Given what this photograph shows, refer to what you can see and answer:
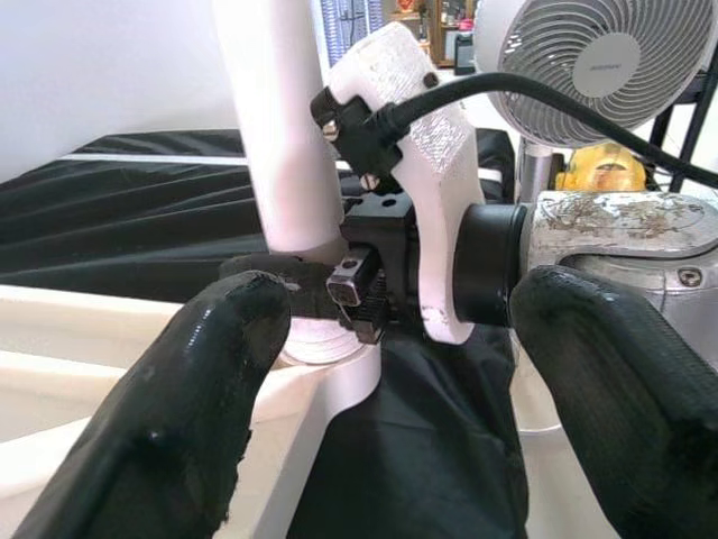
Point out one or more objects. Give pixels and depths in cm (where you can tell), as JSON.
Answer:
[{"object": "leg", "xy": [281, 124]}, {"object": "white fan", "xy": [613, 61], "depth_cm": 49.3}]

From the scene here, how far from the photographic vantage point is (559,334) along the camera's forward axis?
82 mm

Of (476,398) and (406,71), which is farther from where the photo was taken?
(476,398)

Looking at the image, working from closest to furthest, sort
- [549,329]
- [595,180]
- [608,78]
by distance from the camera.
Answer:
1. [549,329]
2. [608,78]
3. [595,180]

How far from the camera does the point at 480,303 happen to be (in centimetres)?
16.3

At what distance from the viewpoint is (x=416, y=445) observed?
25.4cm

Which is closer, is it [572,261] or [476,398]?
[572,261]

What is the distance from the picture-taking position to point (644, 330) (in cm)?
6.6

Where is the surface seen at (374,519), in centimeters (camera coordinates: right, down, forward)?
(0.8, 12.4, 22.1)

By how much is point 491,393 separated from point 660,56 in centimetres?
42.6

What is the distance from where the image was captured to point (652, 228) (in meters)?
0.138

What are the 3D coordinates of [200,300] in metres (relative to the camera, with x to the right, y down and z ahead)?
(-0.028, 0.005, 0.078)

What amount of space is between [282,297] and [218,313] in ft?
0.077

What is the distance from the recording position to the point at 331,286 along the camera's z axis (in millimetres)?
173

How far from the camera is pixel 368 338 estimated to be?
0.204 metres

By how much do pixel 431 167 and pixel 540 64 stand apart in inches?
17.20

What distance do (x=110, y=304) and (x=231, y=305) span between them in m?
0.284

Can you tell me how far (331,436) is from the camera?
0.260 meters
